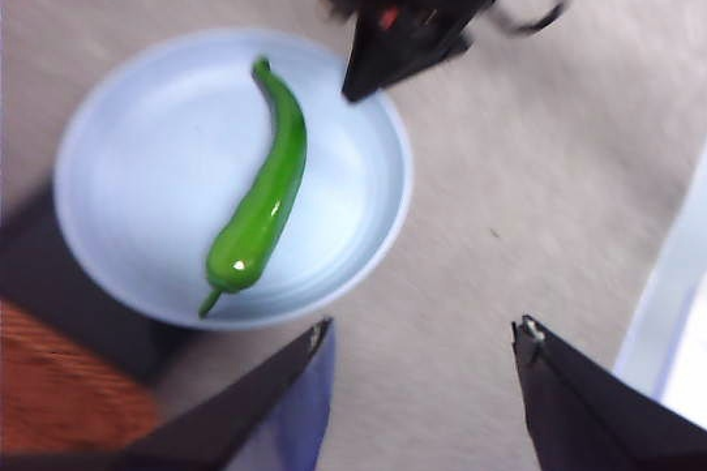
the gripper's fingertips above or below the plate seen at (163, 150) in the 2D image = Below
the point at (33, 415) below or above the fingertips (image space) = Below
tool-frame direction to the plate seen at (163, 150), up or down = Down
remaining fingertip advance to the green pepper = 22 cm
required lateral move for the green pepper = Left
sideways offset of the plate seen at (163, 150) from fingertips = 19 cm left
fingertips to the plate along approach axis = 30 cm
